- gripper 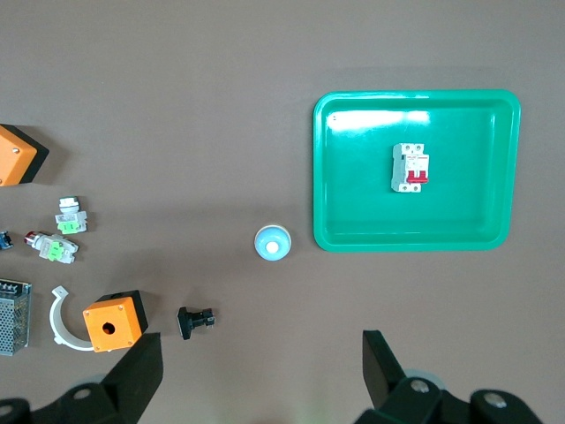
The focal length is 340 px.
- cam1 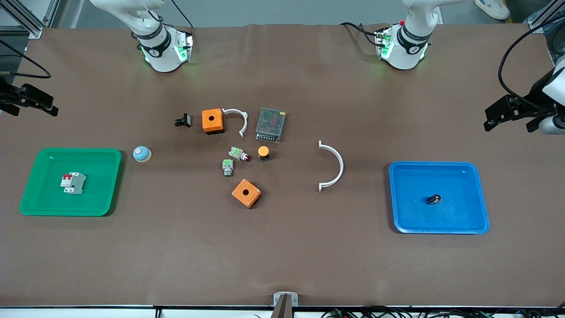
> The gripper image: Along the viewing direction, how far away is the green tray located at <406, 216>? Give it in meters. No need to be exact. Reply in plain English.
The range from the camera to the green tray located at <406, 216> is 0.60m.
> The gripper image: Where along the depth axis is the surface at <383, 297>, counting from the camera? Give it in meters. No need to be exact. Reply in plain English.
Judging by eye, the surface at <383, 297> is 0.63m from the camera.
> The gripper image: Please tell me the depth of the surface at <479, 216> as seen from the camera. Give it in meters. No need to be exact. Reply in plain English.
Measured from the camera, the surface at <479, 216> is 0.60m away.
